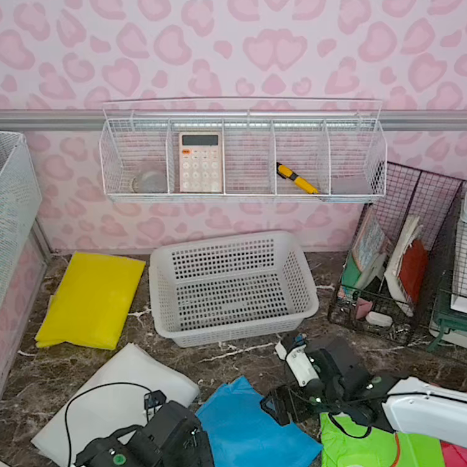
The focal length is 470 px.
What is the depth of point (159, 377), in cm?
94.8
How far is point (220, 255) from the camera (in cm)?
113.5
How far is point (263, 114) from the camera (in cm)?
95.9
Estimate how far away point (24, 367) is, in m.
1.019
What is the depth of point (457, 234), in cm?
102.1
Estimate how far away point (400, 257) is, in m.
1.045
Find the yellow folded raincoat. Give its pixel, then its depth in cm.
(91, 306), 111.8 cm
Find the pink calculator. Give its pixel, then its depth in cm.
(200, 154), 95.3 cm
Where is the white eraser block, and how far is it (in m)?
(374, 318), 1.043 m
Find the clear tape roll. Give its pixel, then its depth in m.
(147, 181), 0.940 m
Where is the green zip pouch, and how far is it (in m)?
(443, 320), 0.959 m
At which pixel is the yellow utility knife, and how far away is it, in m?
(283, 171), 0.997 m
